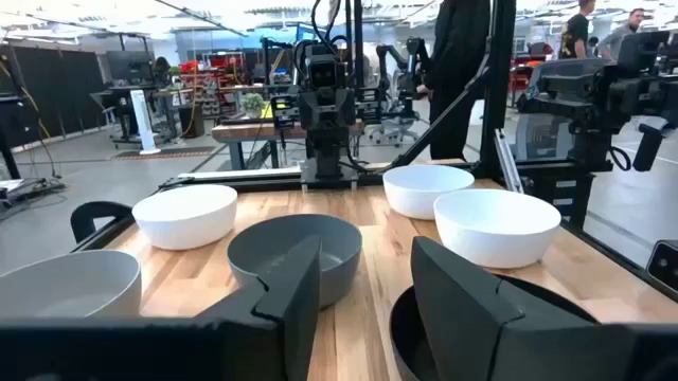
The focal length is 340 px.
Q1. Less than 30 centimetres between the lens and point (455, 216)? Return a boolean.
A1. false

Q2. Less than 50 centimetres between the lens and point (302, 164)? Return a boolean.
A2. false

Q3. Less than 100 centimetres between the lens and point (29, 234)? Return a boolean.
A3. false

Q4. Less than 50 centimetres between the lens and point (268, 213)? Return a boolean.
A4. false

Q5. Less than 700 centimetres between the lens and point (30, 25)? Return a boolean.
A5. true

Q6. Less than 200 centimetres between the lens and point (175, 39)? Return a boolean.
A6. false

